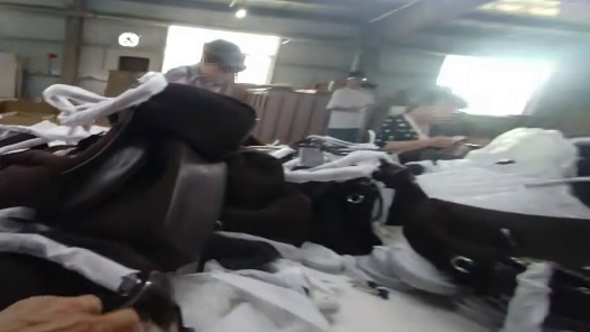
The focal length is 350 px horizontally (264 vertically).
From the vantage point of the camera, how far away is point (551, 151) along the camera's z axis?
3.747ft

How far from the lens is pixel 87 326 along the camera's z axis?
20.8cm

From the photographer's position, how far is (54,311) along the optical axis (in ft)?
0.691

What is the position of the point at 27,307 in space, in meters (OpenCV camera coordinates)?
(-0.185, 0.136, 0.209)

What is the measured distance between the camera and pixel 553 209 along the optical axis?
0.915 m

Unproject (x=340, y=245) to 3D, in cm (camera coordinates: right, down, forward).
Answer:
(7.3, 20.2, 77.0)

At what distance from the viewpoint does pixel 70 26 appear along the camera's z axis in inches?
191.34

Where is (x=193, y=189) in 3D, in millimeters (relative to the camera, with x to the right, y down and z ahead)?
(-136, 43, 462)

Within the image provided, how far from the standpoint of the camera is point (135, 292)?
0.982 feet

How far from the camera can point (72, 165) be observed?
0.358 m

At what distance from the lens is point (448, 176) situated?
1.148 m

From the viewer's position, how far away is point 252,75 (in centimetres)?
673.1
